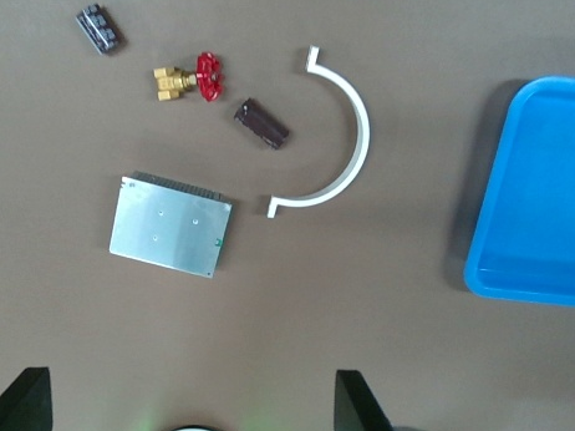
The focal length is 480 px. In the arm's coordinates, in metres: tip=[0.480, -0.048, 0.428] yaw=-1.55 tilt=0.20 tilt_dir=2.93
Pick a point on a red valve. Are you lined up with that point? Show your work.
Red valve: pixel (209, 67)
Spot straight below the gripper: (231, 163)
Offset right in the picture ≈ -0.020 m
Offset up in the picture ≈ 0.110 m
Picture right, in the arm's axes = (cos(yaw), sin(yaw)) = (cos(-1.55), sin(-1.55)) = (0.021, -1.000)
Picture up, in the arm's axes = (-sin(yaw), cos(yaw)) = (1.000, 0.021)
Move = offset right · picture right + offset up · picture up = -0.020 · (0.021, -1.000) + 0.110 · (1.000, 0.021) = (0.110, 0.022) m
Target = tip + move = (0.480, -0.048) + (0.110, 0.022) = (0.590, -0.026) m
Length of the move = √(0.110² + 0.022²) = 0.112 m
Lined up (within 0.02 m)? 0.112 ≥ 0.02, so no
